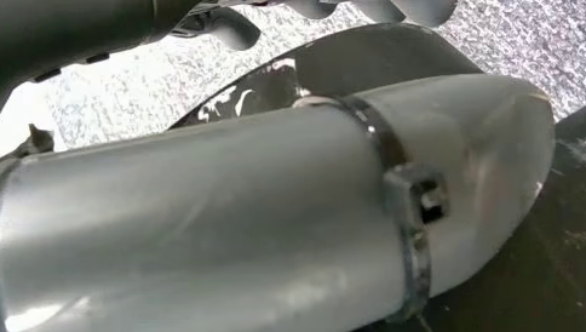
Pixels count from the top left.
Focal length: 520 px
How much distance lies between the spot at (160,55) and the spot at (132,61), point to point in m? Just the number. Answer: 0.103
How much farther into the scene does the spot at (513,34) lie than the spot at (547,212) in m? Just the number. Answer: 0.531
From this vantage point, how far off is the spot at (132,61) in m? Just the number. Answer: 1.156
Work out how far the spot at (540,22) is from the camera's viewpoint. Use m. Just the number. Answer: 0.581
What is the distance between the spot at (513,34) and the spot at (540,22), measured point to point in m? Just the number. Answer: 0.033
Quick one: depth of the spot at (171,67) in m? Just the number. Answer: 1.065
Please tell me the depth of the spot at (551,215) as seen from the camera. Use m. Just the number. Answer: 0.071
